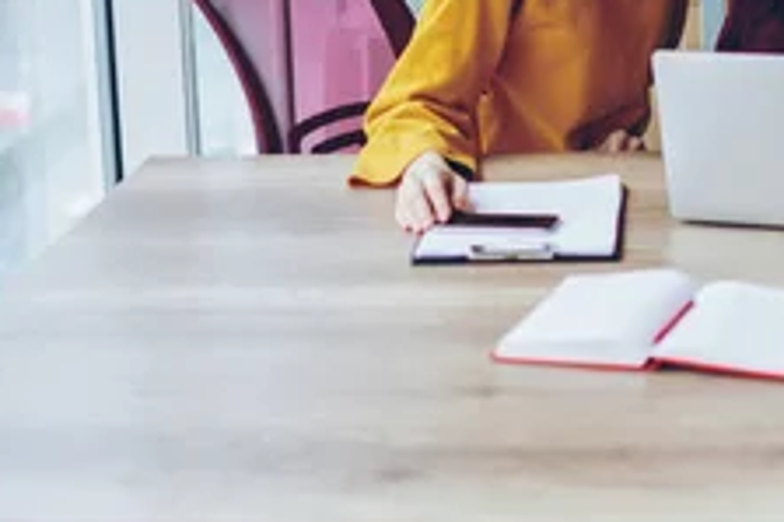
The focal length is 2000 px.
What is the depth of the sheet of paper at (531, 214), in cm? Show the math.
Edge pixels: (417, 237), (624, 235)
Physical size ≈ 24.9 cm
Size in pixels = √((624 - 417)² + (237 - 235)²) = 207 px
Depth = focal length × physical size / size in pixels = 2000 × 24.9 / 207 = 240.6 cm
